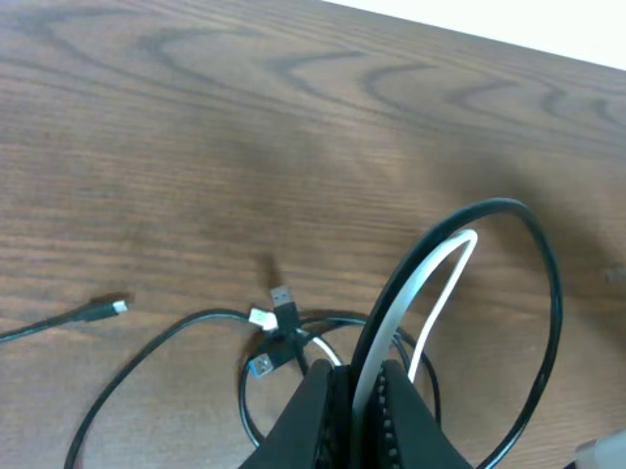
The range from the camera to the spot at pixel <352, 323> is 0.342 meters.
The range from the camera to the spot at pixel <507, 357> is 0.365 meters.
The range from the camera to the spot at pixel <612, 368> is 0.389 meters.
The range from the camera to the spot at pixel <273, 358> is 0.317 meters.
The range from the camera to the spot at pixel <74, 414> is 0.279 meters.
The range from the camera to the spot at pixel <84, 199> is 0.326 meters.
